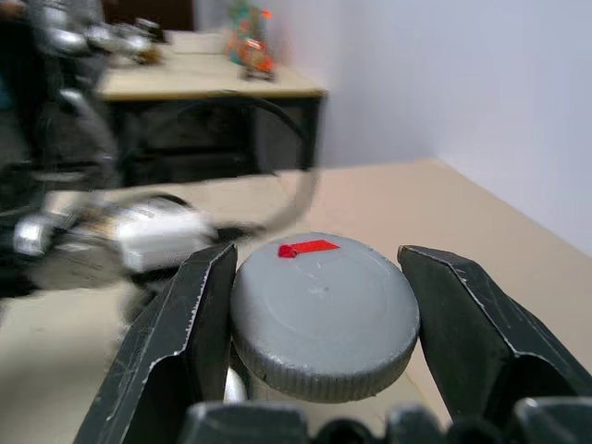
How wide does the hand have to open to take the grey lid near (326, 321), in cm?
4.3 centimeters.
